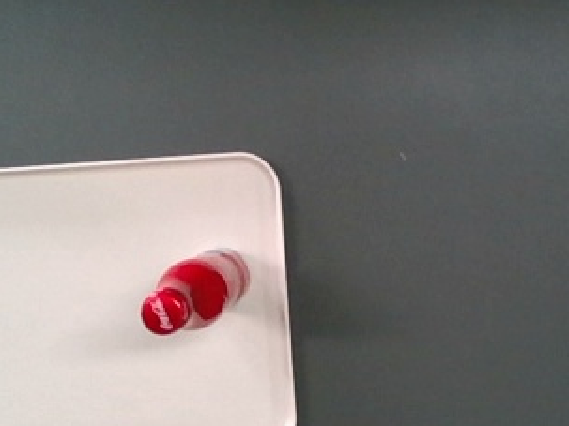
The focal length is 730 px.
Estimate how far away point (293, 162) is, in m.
0.630
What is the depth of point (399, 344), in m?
0.634
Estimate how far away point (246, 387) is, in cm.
63.2
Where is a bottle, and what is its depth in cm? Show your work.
Position in the image: (203, 286)
Edges: (178, 262), (209, 323)
Apparent size = √((209 − 178)² + (323 − 262)²) = 68 px
Actual size ≈ 4.9 cm
Depth = focal length × actual size ÷ apparent size = 730 × 4.9 ÷ 68 = 52.6 cm
